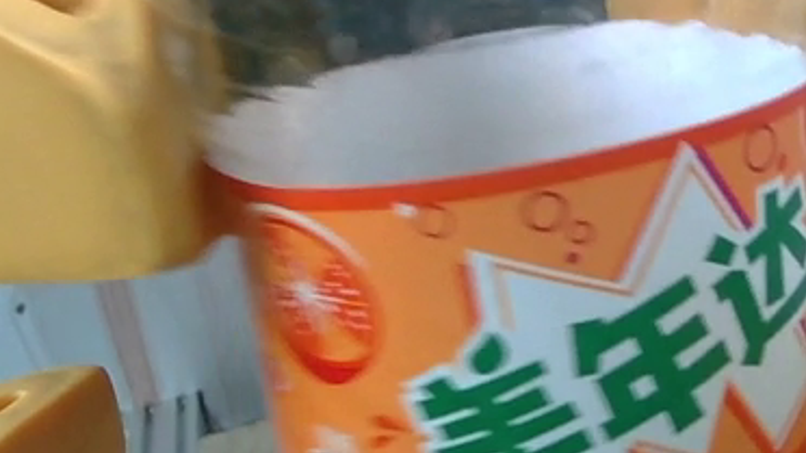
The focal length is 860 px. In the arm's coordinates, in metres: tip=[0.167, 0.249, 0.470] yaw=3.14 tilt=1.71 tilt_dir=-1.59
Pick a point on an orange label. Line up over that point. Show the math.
Orange label: at (542, 386)
Spot straight below the gripper: (499, 408)
Error right in the picture ≈ 0.005 m
Error up in the picture ≈ -0.020 m, ignoring height (the point only appears above the landing spot because of the viewpoint)
Picture right, in the arm's axes = (cos(yaw), sin(yaw)) = (cos(3.14), sin(3.14)) = (-1.000, 0.002)
Picture up, in the arm's axes = (-sin(yaw), cos(yaw)) = (-0.002, -1.000)
Move = error right × picture right + error up × picture up = 0.005 × (-1.000, 0.002) + (-0.020) × (-0.002, -1.000) = (-0.005, 0.020) m
Target = tip + move = (0.167, 0.249) + (-0.005, 0.020) = (0.162, 0.269) m
Length of the move = √((-0.005)² + 0.020²) = 0.021 m
Lined up before moving (within 0.02 m)? 0.021 ≥ 0.02, so no
